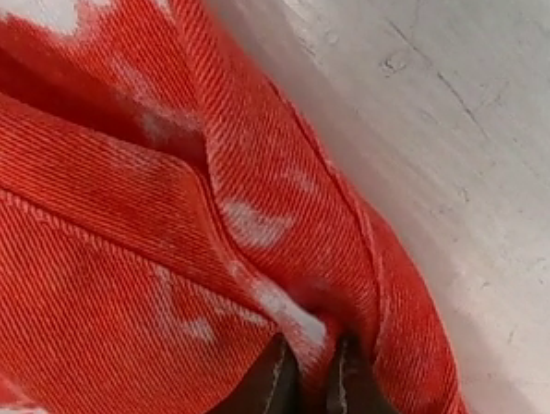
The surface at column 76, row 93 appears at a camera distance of 14.6 cm.
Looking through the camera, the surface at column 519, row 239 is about 15.0 cm away.
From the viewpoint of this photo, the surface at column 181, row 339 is 14.8 cm away.
